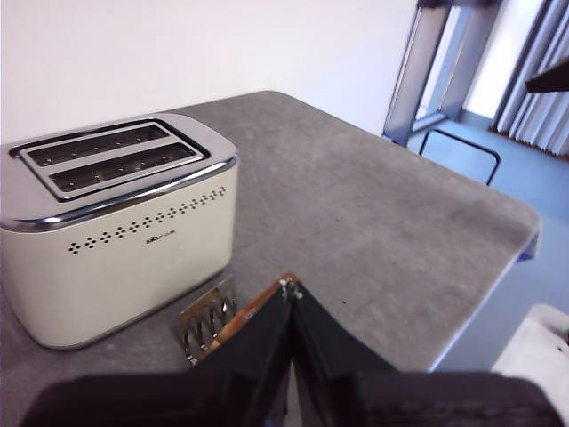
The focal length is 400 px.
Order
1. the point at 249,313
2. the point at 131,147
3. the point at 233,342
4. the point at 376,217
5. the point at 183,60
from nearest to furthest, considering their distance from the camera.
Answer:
the point at 233,342 < the point at 249,313 < the point at 131,147 < the point at 376,217 < the point at 183,60

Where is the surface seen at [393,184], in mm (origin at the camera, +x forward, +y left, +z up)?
(815, -206, 60)

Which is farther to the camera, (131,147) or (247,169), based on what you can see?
(247,169)

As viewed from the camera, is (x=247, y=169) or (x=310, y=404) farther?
(x=247, y=169)

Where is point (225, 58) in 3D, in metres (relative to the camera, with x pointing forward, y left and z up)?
(1.028, 0.167, 0.396)

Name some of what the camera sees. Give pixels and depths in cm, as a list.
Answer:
- toaster (125, 231): 37.6 cm
- rack (206, 323): 48.1 cm

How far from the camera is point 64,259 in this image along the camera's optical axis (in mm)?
348

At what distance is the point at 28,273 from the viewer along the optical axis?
346 millimetres

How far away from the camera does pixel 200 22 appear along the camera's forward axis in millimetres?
923

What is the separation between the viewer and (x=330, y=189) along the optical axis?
0.768 metres

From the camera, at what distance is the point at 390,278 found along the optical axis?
1.926ft

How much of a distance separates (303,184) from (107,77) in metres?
0.463

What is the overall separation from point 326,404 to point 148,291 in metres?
0.402

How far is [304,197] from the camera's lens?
73.6 centimetres

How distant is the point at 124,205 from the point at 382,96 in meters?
1.583

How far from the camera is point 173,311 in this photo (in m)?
0.488

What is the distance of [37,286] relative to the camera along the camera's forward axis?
0.356m

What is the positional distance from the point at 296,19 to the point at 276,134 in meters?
0.425
